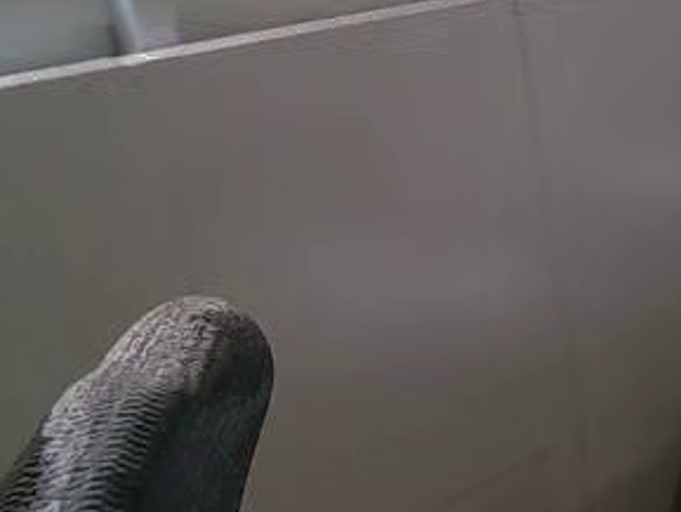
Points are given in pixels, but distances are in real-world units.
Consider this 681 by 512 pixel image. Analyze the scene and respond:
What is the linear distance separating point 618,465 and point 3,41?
391mm

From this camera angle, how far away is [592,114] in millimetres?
498

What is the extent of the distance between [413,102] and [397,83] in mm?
12

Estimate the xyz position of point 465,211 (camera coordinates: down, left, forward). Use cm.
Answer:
(-2.2, -6.1, 46.5)

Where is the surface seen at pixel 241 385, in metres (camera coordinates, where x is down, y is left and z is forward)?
(0.012, 0.009, 0.094)

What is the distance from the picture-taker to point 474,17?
452mm

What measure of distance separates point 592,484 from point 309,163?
26.0 centimetres

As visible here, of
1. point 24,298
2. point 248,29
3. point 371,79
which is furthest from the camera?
point 248,29

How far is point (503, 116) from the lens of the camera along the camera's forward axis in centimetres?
46.9

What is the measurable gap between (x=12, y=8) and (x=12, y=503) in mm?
402

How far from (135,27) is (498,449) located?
27.3 cm

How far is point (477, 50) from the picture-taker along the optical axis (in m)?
0.455

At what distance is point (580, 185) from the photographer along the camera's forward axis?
1.641 feet

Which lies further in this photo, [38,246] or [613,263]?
[613,263]

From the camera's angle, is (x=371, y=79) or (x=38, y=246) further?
(x=371, y=79)

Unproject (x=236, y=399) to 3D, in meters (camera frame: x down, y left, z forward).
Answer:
(0.014, 0.010, 0.092)

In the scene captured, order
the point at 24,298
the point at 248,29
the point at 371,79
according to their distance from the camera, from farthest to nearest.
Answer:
the point at 248,29
the point at 371,79
the point at 24,298

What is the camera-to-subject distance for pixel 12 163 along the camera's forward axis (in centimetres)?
35.8

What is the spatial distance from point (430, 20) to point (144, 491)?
394 millimetres

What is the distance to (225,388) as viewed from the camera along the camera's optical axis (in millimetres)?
89

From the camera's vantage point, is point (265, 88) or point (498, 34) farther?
point (498, 34)

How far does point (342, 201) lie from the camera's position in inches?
16.87

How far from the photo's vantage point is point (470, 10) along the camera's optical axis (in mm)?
450
